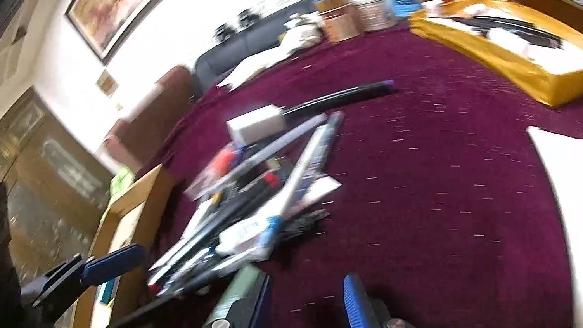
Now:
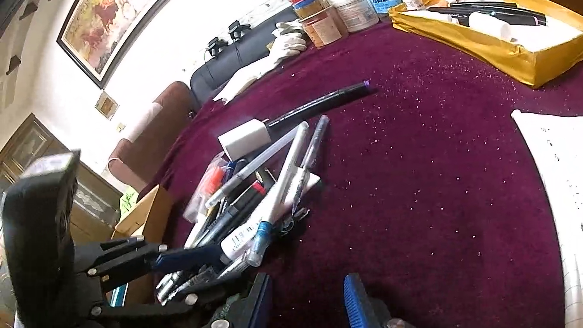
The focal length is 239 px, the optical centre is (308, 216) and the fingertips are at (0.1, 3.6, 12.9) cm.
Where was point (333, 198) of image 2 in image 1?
[349, 195]
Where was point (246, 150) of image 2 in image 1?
[259, 136]
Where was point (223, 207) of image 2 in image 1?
[229, 193]
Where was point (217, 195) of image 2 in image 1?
[225, 180]
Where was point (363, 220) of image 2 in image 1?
[378, 220]
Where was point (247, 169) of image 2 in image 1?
[258, 156]
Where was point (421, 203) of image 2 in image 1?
[439, 207]
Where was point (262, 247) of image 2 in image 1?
[271, 241]
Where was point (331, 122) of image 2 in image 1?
[349, 118]
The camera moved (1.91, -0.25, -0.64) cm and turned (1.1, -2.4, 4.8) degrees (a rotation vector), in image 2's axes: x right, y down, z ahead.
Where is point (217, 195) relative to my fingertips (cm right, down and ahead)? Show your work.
Same point in image 1: (225, 180)
Lens distortion: small
Without the rotation = (225, 180) rotated by (-1.1, 2.4, -4.8) degrees = (234, 192)
Parallax in x = 234 - 217 = 17 px
Pixels from centre = 234 - 308 = -74 px
Depth = (focal length · move right - pixels from centre · move ahead) / parallax = (239 · 1.91 - (-74) · (-0.64)) / 17 = (456.49 - 47.36) / 17 = 409.13 / 17 = 24.1 cm
Right of the camera ≈ -9.6 cm
Down from the camera ≈ -2.3 cm
Offset = (right, down, depth) - fingertips = (-9.6, -2.3, 24.1) - (0.1, 3.6, 12.9) = (-9.7, -5.9, 11.2) cm
Is that point where the fingertips would close? no
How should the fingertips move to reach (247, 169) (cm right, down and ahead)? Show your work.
Same point in image 1: (258, 156)
Lens distortion: small
Without the rotation = (258, 156) rotated by (-1.1, 2.4, -4.8) degrees = (264, 165)
Parallax in x = 264 - 247 = 17 px
Pixels from centre = 264 - 308 = -44 px
Depth = (focal length · move right - pixels from centre · move ahead) / parallax = (239 · 1.91 - (-44) · (-0.64)) / 17 = (456.49 - 28.16) / 17 = 428.33 / 17 = 25.2 cm
Right of the camera ≈ -6.6 cm
Down from the camera ≈ -5.2 cm
Offset = (right, down, depth) - fingertips = (-6.6, -5.2, 25.2) - (0.1, 3.6, 12.9) = (-6.7, -8.8, 12.3) cm
Is that point where the fingertips would close? no
